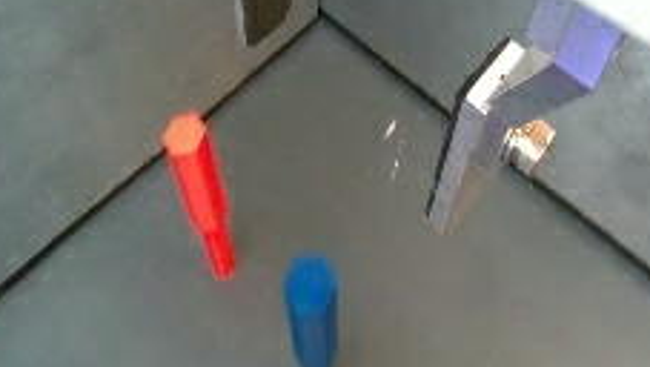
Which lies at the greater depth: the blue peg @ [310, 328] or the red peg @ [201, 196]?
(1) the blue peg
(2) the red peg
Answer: 2
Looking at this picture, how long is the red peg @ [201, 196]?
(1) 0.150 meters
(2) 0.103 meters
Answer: 2
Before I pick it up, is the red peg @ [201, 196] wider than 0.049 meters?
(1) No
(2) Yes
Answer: 1
